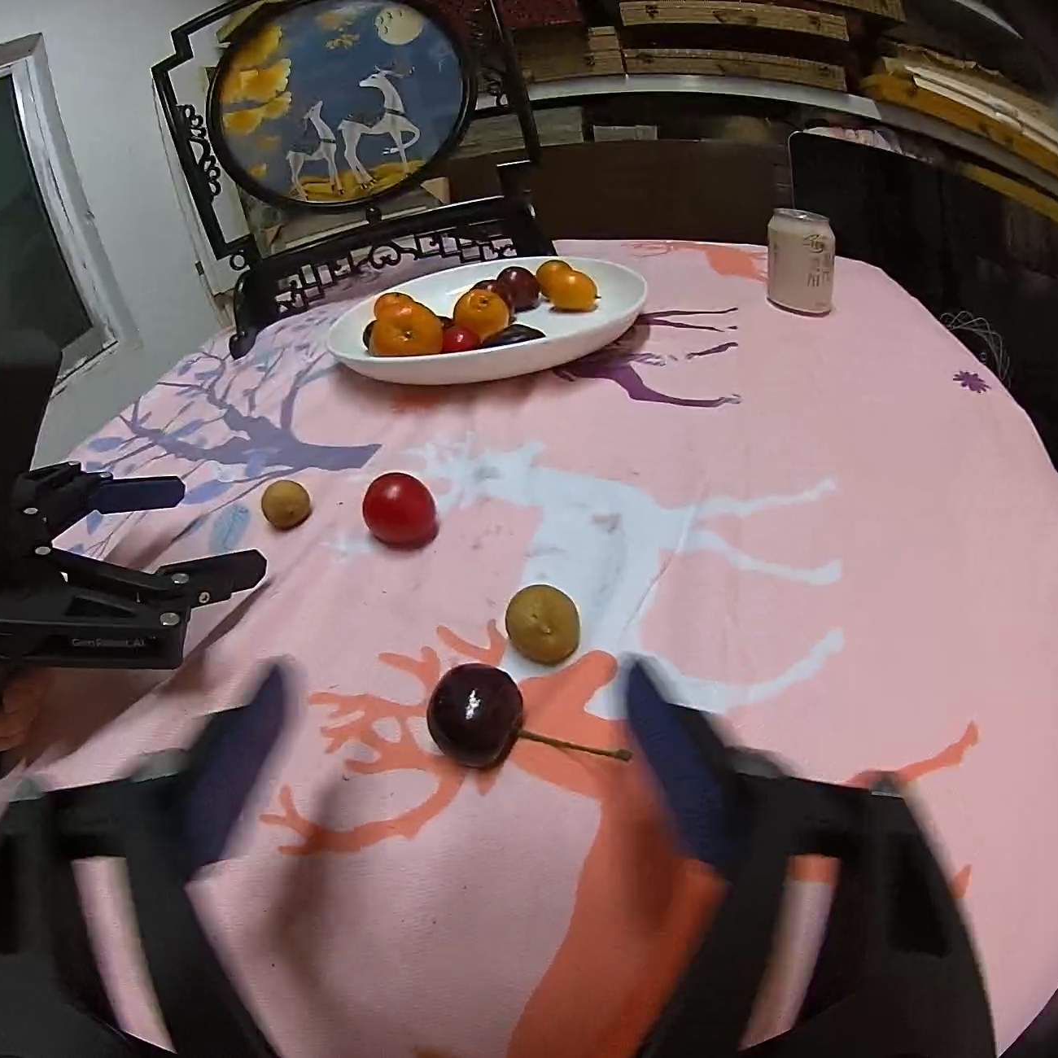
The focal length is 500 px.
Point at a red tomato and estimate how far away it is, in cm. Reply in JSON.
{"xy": [398, 508], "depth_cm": 21.0}
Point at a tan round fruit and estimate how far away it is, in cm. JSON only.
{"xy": [286, 503], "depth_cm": 24.4}
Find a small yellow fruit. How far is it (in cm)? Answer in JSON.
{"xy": [541, 622], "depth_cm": 15.6}
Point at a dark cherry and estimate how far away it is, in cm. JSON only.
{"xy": [475, 714], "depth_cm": 13.3}
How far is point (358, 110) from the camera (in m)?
0.401
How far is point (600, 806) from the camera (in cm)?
12.4
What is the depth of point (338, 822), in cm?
13.1
